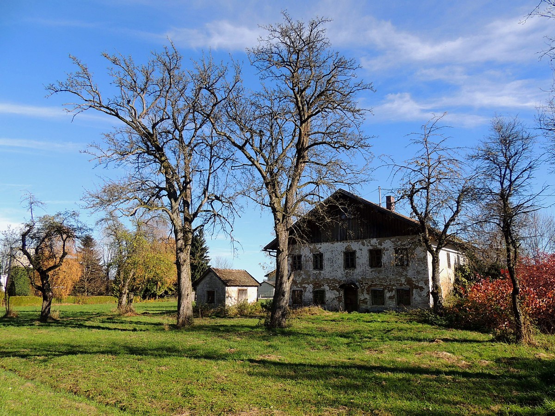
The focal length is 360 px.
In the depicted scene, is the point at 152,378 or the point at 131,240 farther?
the point at 131,240

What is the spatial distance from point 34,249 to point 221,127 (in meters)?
17.7

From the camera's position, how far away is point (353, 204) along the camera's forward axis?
94.9 ft

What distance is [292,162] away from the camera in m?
19.7

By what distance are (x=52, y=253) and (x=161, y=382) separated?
23.0 meters

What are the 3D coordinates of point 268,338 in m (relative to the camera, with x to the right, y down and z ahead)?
(-0.41, 5.57, 15.41)

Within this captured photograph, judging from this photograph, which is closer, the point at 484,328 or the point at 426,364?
the point at 426,364

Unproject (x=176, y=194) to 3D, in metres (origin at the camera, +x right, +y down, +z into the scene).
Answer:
(-6.02, -0.79, 21.48)

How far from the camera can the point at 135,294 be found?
3450 cm

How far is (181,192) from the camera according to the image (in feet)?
69.1

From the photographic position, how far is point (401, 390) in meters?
8.12

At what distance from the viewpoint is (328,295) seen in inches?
1167

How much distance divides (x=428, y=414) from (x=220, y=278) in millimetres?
29155

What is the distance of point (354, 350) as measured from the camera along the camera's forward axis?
1281 cm

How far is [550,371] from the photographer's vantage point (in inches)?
358

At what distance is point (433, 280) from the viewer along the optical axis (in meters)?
21.4

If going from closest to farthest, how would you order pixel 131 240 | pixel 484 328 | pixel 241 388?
pixel 241 388 < pixel 484 328 < pixel 131 240

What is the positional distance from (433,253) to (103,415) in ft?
65.1

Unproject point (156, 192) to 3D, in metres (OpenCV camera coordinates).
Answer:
(-7.00, -0.90, 20.86)

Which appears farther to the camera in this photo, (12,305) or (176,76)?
(12,305)

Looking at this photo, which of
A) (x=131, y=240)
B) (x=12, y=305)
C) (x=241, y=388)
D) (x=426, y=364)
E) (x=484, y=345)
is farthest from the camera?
(x=12, y=305)

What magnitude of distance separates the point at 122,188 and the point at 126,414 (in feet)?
43.9

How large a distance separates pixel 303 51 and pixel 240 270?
26.9 meters
